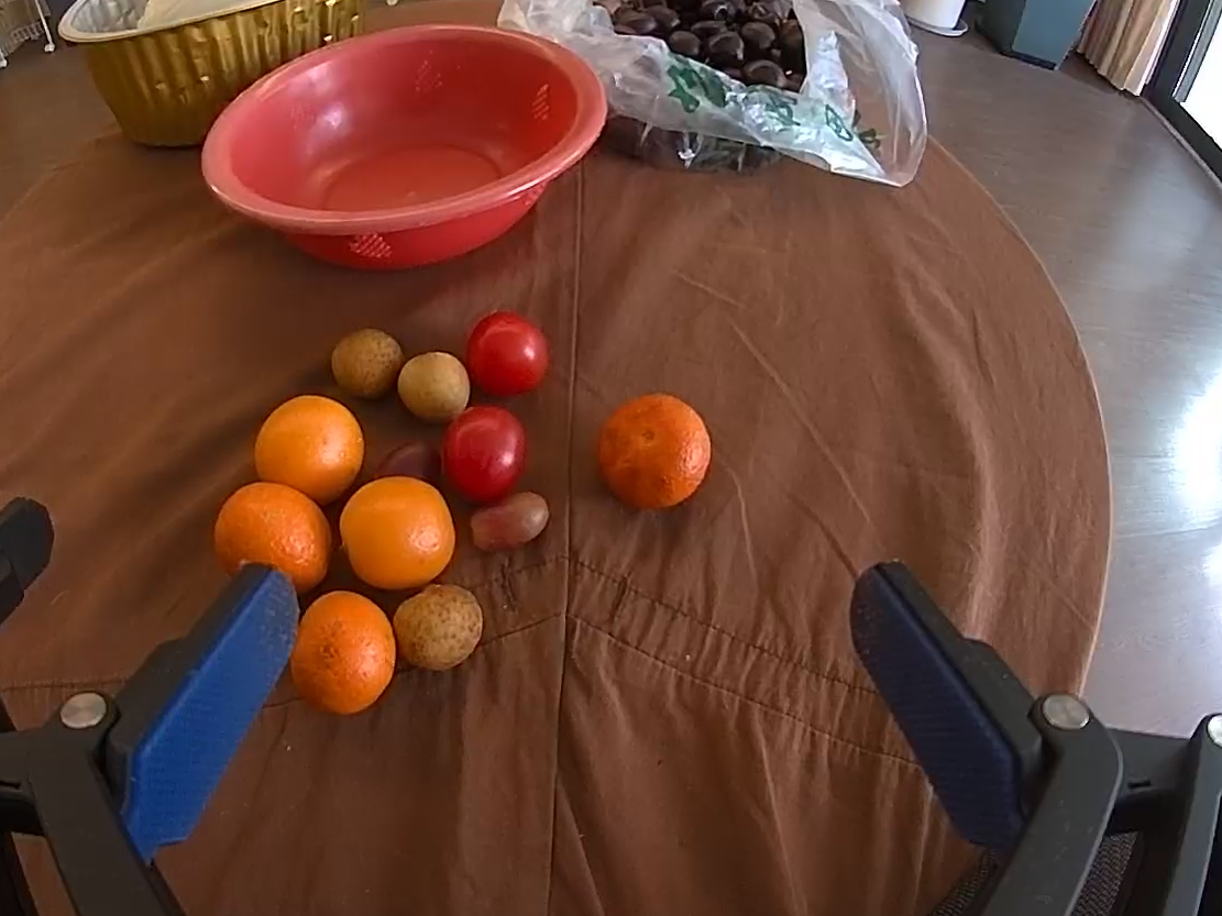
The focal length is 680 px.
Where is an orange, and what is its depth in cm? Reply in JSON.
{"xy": [395, 528], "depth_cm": 19.2}
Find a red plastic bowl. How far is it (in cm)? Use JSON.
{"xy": [407, 146], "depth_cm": 36.5}
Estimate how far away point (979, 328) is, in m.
0.288
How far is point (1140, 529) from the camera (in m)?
0.716
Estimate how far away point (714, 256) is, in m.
0.311
